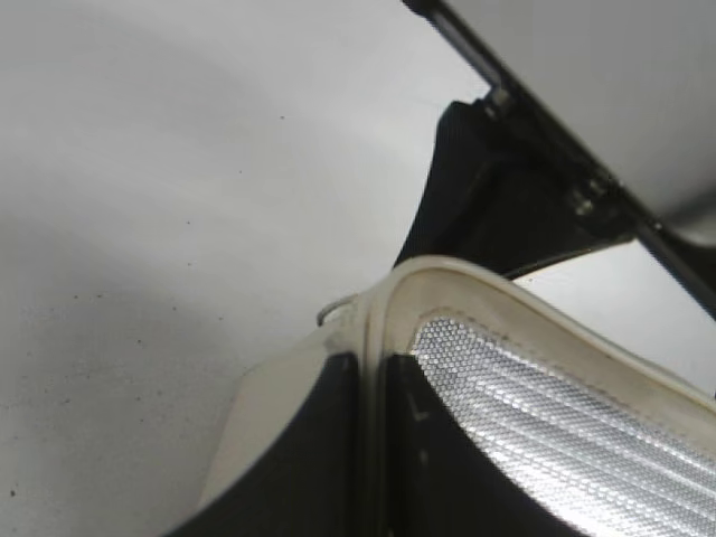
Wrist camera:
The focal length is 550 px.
I'd like the distance from the camera to pixel (652, 284). -> 333mm.
Are the camera and pixel (213, 107) separated by more than 120mm? (yes/no) -> Yes.
Tell me the distance between pixel (71, 197) and pixel (392, 206). -> 151mm.
Determine whether pixel (392, 206) is located at a distance greater than 700mm from the camera. (yes/no) -> No.
Pixel (101, 329) closer than 96mm to the lens? (yes/no) -> No.
Distance of pixel (38, 222) from the lens? -> 232mm.
How far is pixel (169, 464) from me, looking through this camera? -> 221mm.
Compute the depth of pixel (71, 197) in camera coordinates. -> 239mm.
